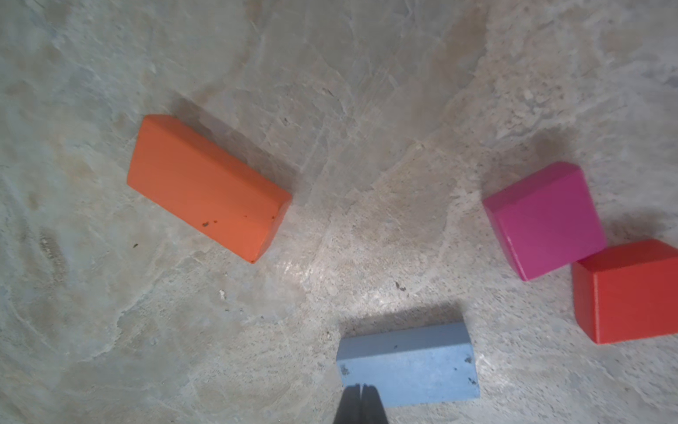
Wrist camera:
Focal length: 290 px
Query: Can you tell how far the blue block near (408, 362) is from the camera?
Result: As far as I can tell, the blue block near (408, 362) is 12 centimeters from the camera.
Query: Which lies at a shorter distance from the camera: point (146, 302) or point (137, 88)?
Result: In this photo, of point (146, 302) and point (137, 88), the one closer to the camera is point (137, 88).
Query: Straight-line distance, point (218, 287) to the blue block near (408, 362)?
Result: The estimated distance from the blue block near (408, 362) to point (218, 287) is 10 centimeters.
